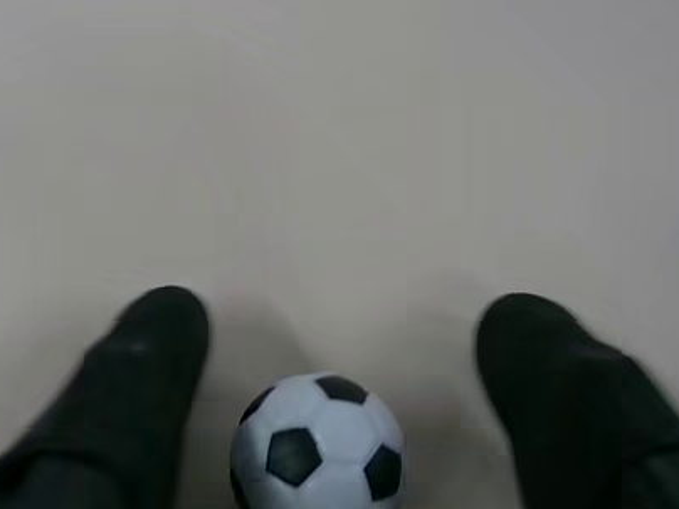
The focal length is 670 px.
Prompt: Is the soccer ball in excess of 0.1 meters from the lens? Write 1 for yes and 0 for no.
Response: 0

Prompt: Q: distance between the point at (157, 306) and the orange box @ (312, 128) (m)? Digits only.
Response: no orange box in this image

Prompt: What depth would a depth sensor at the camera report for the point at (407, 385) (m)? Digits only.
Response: 0.10

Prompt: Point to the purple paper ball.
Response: purple paper ball not visible

